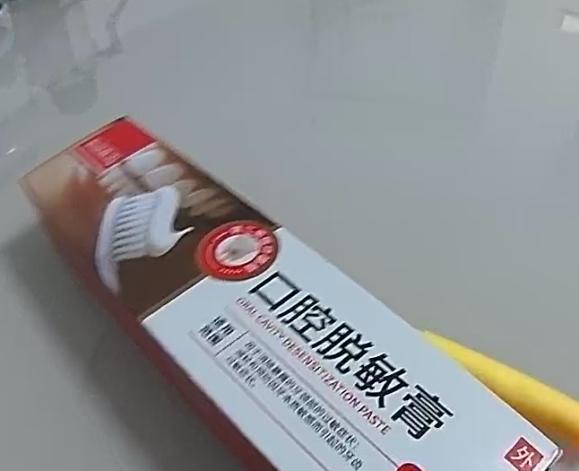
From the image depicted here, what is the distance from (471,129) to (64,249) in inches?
7.89

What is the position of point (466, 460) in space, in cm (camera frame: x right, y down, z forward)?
(4.0, 4.9, 11.0)

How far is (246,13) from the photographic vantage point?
1.323 feet

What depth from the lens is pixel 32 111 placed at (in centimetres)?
32.4

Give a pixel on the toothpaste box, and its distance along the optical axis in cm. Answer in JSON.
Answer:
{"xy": [289, 349], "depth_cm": 13.4}

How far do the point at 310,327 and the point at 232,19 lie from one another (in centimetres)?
32.3

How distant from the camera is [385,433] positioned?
11.7cm

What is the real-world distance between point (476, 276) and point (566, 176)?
0.296 feet

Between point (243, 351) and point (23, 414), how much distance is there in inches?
3.65

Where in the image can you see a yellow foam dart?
[531, 403]

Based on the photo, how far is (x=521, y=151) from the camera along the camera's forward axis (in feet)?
0.844

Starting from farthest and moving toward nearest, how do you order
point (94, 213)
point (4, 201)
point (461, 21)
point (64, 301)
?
point (461, 21) → point (4, 201) → point (64, 301) → point (94, 213)

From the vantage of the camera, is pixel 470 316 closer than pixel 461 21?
Yes

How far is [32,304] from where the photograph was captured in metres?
0.204

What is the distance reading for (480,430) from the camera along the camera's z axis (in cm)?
11.5

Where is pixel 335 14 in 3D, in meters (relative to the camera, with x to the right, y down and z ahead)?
(0.031, -0.168, 0.390)

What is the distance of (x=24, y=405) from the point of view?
0.171 metres

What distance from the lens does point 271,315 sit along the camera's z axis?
5.59 inches

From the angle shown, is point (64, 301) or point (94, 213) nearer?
point (94, 213)
